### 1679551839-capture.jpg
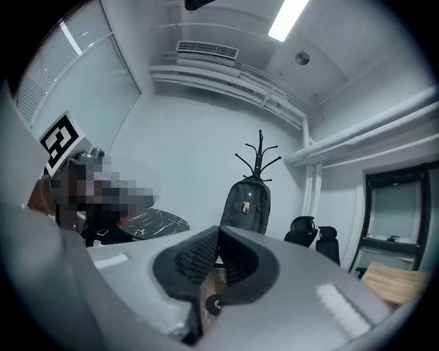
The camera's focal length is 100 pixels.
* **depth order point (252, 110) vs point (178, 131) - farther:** point (252, 110)
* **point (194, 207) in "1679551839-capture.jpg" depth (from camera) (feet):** 4.5
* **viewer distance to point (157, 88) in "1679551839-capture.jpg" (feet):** 5.0
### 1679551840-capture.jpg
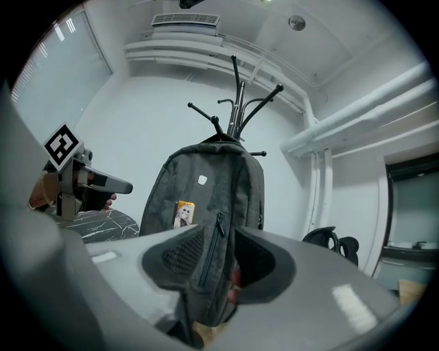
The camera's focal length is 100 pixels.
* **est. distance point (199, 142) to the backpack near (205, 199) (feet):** 3.2
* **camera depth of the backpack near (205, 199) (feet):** 0.8
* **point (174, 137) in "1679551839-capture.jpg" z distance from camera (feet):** 4.8
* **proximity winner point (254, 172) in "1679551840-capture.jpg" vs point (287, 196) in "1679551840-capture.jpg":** point (254, 172) in "1679551840-capture.jpg"
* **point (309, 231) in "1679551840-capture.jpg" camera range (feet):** 2.9
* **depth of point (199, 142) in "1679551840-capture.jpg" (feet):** 3.6
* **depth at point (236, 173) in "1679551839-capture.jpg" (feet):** 5.1
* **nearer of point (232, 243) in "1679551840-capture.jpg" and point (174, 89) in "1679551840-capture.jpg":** point (232, 243) in "1679551840-capture.jpg"
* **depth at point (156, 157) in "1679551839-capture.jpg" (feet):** 4.5
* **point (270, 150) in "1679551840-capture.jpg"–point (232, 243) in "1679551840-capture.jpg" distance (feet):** 4.5
